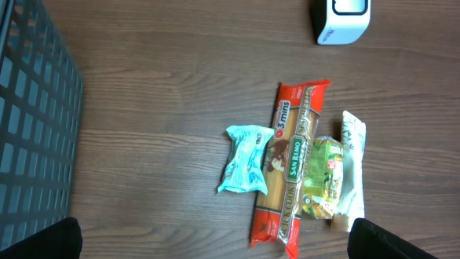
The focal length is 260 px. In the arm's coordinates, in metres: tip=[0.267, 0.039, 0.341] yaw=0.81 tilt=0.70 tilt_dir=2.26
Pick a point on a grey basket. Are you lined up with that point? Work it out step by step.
Grey basket: pixel (22, 93)
Going straight down, the gripper lands at: (188, 210)
Offset right in the picture ≈ -0.166 m
Offset up in the picture ≈ 0.110 m
Picture right, in the arm's axes = (cos(yaw), sin(yaw)) = (cos(0.81), sin(0.81)) = (0.689, 0.724)
Picture up, in the arm's axes = (-sin(yaw), cos(yaw)) = (-0.724, 0.689)
Move = offset right * picture right + offset up * picture up = -0.166 * (0.689, 0.724) + 0.110 * (-0.724, 0.689) = (-0.194, -0.044) m
Goal = tip + move = (0.267, 0.039) + (-0.194, -0.044) = (0.073, -0.005) m
Length of the move = sqrt((-0.194)^2 + (-0.044)^2) = 0.199 m
Lined up (within 0.02 m)? 0.199 >= 0.02, so no
